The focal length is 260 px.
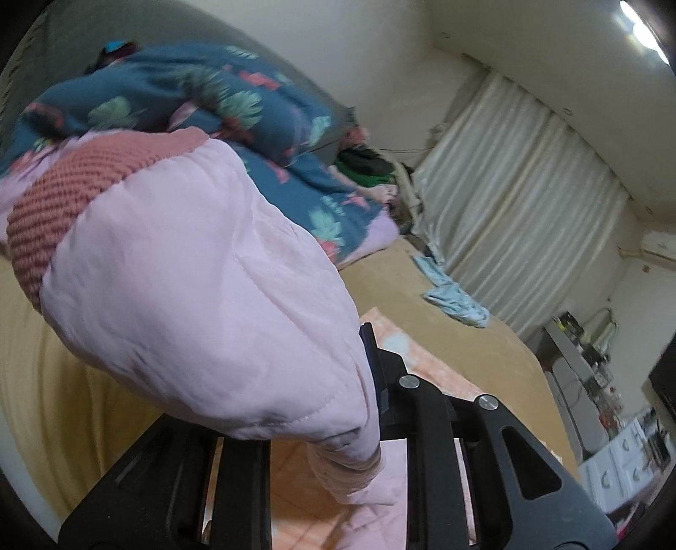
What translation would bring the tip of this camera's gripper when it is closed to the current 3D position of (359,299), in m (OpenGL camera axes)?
(0.063, -0.051, -0.612)

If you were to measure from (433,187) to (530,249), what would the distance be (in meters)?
1.247

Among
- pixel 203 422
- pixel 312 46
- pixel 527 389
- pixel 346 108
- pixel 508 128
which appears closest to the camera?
pixel 203 422

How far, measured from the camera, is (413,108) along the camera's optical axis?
245.3 cm

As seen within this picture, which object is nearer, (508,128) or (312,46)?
(312,46)

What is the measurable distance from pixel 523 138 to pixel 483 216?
100.6cm

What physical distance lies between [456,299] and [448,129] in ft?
6.655

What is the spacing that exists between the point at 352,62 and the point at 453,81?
57.61 inches

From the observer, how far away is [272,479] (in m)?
0.235

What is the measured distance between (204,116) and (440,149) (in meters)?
2.488

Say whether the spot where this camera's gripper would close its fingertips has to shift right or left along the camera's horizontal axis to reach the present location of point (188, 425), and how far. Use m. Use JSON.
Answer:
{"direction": "left", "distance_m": 0.043}

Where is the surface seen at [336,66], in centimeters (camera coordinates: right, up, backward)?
(-1.2, 146.9, -146.6)

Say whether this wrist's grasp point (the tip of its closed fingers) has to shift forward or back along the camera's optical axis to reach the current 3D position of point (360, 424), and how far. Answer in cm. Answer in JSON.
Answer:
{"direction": "back", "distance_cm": 6.8}

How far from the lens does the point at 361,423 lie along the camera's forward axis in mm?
63

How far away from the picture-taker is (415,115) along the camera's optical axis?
2461 millimetres

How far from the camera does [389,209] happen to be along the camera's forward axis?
2089 mm

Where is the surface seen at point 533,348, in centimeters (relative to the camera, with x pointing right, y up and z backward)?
(229.8, -92.5, -232.3)

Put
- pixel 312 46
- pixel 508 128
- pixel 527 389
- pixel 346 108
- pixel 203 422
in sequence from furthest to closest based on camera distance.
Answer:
1. pixel 508 128
2. pixel 346 108
3. pixel 312 46
4. pixel 527 389
5. pixel 203 422

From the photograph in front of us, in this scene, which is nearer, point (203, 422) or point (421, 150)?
point (203, 422)

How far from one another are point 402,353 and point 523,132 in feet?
9.045

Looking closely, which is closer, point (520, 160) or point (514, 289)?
point (520, 160)

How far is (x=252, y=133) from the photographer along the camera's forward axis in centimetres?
51.4

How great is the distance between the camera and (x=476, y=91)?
2.093 m

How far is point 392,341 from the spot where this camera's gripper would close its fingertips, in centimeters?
55.5

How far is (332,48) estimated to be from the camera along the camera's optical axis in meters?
1.311

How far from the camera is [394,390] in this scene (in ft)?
0.263

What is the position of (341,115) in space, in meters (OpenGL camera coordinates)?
(0.029, 1.137, -1.693)
